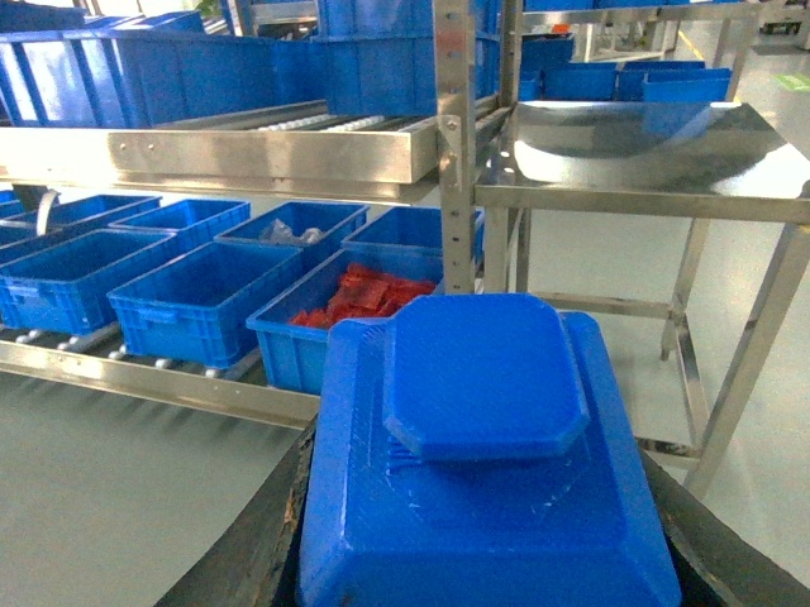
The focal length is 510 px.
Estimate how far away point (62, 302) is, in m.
1.321
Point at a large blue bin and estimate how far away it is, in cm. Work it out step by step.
Location: (471, 487)
Edge pixels: (314, 450), (637, 450)
Size in pixels = 637 − 314 = 323 px
Real size ≈ 4.4 cm
Distance from the camera = focal length × real size ÷ size in pixels = 510 × 4.4 ÷ 323 = 6.9 cm
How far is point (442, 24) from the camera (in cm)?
72.1
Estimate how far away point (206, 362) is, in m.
1.214
